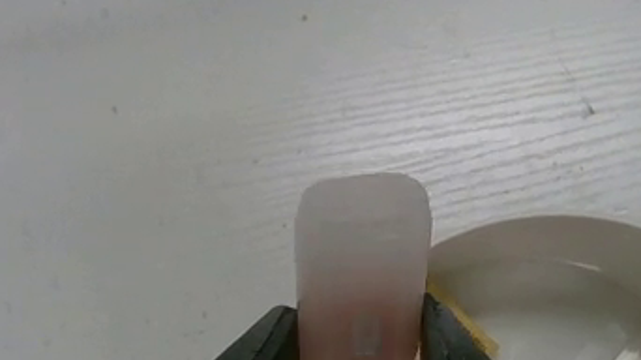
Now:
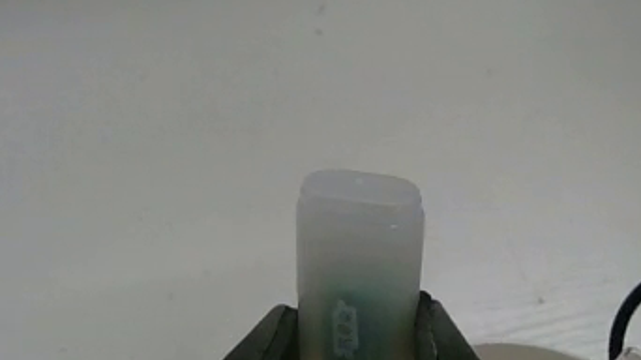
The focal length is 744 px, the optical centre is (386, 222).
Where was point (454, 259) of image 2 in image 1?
[480, 57]
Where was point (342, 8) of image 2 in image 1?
out of view
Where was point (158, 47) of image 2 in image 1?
out of view
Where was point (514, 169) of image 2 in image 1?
out of view
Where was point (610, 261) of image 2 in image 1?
out of view
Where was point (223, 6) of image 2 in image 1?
out of view
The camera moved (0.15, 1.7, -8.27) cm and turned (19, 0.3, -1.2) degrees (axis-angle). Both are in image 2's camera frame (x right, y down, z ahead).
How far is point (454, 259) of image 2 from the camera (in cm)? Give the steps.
Same point in image 1: (480, 57)
Lens distortion: small
Corrected for the turn = (480, 57) rotated by (-19, -0.3, 1.2) degrees = (475, 309)
Parallax in y = 309 - 259 = 50 px
Pixels from centre = 309 - 222 = 87 px
Depth = (focal length * move down - pixels from centre * move ahead) / parallax = (744 * 1.7 - 87 * (-8.27)) / 50 = (1264.8 - (-719.49)) / 50 = 1984.29 / 50 = 39.7 cm
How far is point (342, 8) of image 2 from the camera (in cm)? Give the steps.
Same point in image 1: out of view, so can't triangulate
Estimated depth ≈ 50.6 cm
